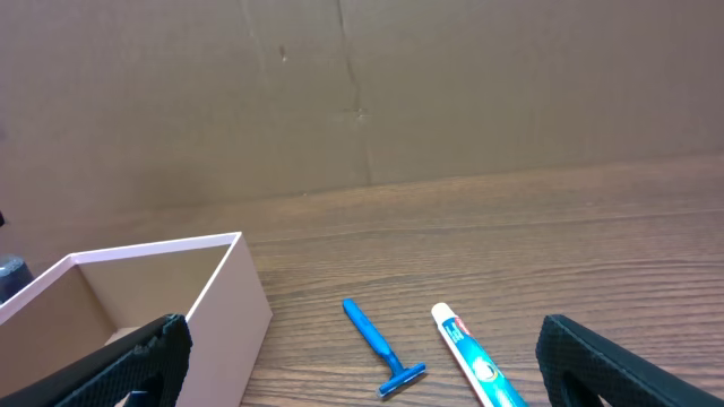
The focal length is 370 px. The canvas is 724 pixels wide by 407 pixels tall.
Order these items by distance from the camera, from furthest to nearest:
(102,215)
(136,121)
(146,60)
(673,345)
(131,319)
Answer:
1. (102,215)
2. (136,121)
3. (146,60)
4. (131,319)
5. (673,345)

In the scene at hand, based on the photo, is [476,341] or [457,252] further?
[457,252]

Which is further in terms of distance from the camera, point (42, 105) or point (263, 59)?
point (42, 105)

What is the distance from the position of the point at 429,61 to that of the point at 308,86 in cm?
19.0

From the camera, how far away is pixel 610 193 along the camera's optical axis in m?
0.49

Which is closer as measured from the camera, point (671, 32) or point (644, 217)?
point (644, 217)

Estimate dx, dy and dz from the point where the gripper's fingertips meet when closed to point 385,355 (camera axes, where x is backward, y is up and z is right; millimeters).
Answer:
(-200, -89, 22)

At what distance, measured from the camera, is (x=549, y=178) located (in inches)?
21.96

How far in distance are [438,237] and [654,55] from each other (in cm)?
39.6

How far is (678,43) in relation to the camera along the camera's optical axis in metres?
0.49

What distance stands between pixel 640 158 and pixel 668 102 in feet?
0.28

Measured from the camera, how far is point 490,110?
0.56 meters

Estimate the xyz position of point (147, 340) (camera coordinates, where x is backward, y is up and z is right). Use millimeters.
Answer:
(-80, -31, -47)

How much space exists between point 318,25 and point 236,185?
317 millimetres

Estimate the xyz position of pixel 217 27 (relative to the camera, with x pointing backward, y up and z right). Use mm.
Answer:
(-555, 266, -215)

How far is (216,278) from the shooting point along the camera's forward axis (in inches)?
10.99

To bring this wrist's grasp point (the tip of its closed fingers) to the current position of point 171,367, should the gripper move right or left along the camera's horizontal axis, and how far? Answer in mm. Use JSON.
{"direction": "left", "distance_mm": 46}

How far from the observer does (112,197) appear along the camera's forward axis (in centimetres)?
72.8

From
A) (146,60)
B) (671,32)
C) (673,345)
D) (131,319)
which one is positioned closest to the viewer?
(673,345)

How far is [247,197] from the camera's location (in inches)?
27.07

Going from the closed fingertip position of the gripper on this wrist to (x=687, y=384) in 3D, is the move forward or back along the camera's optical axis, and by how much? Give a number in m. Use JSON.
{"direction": "back", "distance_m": 0.034}

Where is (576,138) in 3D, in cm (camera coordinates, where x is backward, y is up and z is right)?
(-56.5, 9.8, 33.7)

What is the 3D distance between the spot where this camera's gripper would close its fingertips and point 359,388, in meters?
0.23

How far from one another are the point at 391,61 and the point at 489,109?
166 millimetres

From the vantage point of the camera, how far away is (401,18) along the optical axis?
1.704ft

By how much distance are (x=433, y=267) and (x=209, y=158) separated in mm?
457

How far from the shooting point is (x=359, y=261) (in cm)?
44.7
